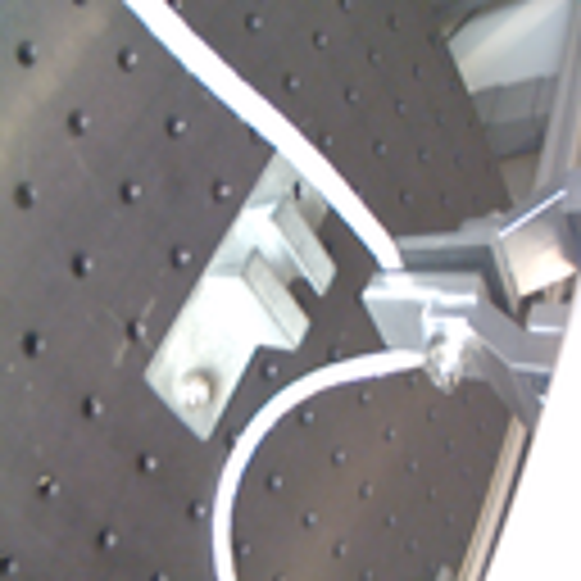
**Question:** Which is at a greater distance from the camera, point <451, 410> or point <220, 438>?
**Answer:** point <451, 410>

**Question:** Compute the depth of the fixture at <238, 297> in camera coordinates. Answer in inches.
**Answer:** 6.3

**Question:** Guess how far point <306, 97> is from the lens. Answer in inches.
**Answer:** 7.9

